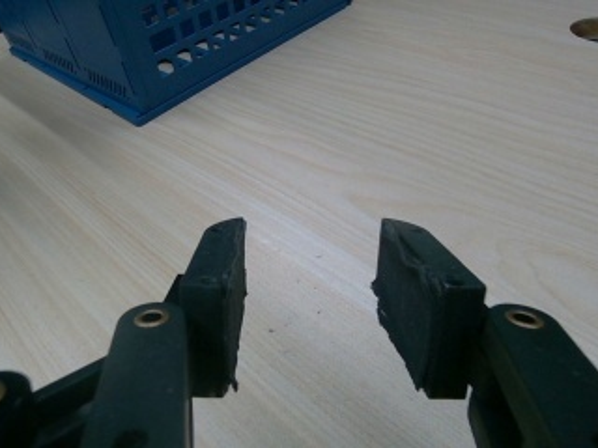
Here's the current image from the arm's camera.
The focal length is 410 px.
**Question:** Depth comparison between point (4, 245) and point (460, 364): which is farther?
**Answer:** point (4, 245)

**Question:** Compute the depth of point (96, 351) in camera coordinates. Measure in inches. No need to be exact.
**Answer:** 7

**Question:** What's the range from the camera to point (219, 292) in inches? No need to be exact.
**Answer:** 3

